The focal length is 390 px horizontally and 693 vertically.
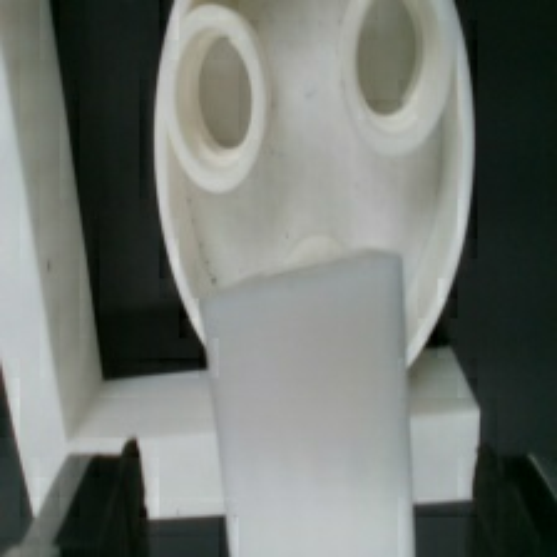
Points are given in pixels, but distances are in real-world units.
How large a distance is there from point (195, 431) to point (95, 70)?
87 mm

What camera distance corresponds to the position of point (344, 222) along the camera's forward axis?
0.15 metres

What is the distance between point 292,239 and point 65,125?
9.4 cm

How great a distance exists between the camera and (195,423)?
15.0 centimetres

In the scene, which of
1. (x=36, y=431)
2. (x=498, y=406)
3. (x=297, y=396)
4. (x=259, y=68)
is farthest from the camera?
(x=498, y=406)

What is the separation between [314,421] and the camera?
0.237 ft

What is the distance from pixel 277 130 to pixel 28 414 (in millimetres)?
111

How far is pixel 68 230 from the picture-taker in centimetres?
15.6

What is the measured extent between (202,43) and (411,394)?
10.4cm

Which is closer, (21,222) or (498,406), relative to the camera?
(21,222)

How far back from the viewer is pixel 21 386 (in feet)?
0.48

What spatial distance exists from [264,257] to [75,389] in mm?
81

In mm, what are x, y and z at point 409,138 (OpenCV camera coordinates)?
(41, -25, 126)

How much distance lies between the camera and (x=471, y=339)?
0.17 metres

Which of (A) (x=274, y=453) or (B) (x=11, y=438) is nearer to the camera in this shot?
(A) (x=274, y=453)

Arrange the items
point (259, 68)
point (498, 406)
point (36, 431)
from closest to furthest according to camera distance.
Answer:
point (259, 68)
point (36, 431)
point (498, 406)

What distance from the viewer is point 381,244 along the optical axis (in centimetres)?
15.1

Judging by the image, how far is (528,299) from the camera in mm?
162

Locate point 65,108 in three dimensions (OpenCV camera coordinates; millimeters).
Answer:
(-86, -37, 156)

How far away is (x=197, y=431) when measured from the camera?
147 mm

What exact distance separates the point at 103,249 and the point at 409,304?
0.412ft

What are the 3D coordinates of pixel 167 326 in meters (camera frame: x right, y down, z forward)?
(-0.050, 0.013, 0.172)

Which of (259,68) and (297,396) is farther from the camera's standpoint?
(259,68)
